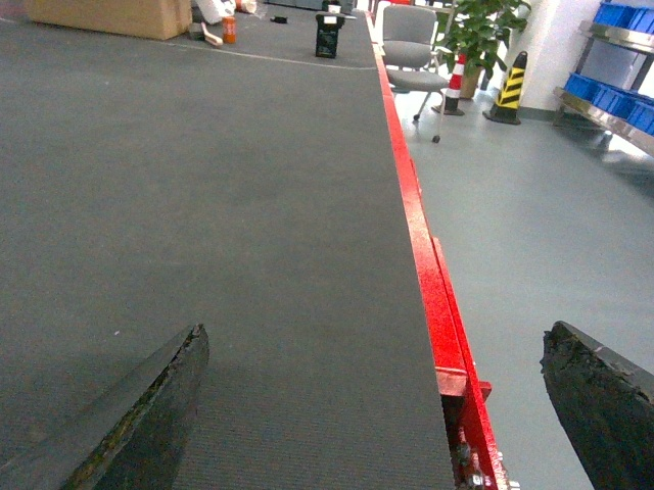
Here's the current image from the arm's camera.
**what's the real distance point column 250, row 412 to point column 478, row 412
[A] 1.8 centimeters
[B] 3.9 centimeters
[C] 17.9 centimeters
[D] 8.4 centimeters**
C

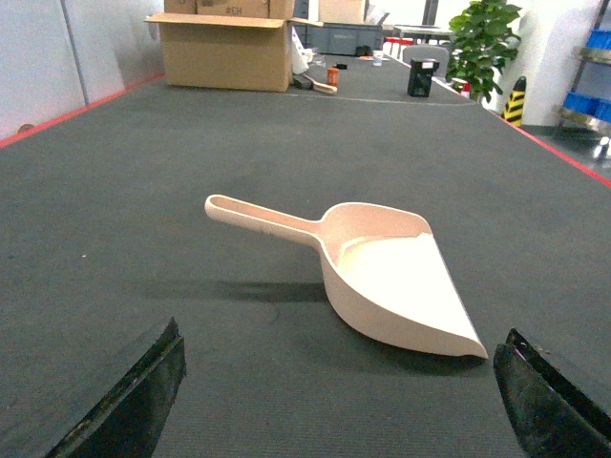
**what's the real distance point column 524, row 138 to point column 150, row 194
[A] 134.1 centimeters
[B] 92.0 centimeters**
B

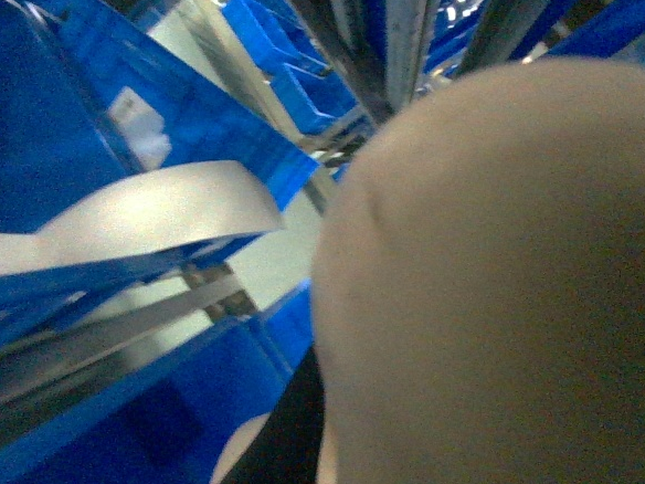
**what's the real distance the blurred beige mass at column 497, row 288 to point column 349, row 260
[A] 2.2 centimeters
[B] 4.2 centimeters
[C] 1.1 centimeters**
A

